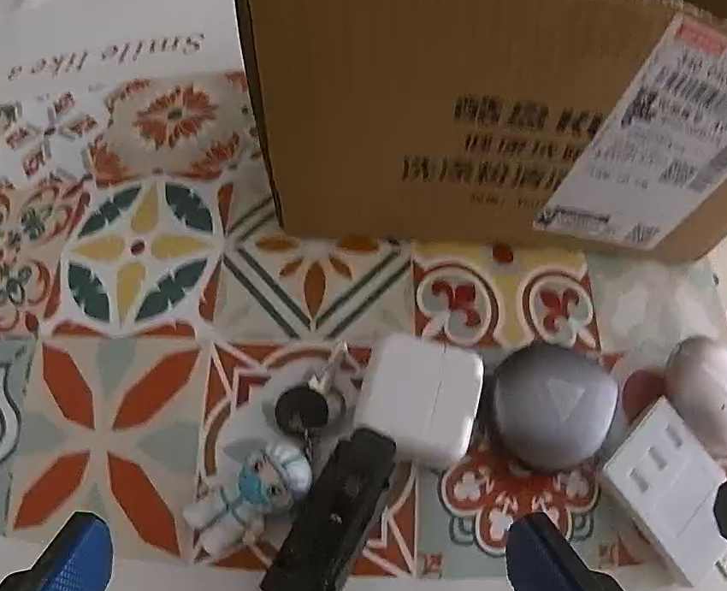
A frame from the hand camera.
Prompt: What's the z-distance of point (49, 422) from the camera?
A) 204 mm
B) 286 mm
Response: A

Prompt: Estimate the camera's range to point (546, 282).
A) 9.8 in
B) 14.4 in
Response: A

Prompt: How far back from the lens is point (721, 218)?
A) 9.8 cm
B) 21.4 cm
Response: B

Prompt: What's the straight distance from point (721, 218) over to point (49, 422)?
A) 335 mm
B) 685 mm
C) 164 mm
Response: A

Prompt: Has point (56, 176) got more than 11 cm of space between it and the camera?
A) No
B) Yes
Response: B

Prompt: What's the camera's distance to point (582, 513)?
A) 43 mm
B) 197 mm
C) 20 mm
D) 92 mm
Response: B

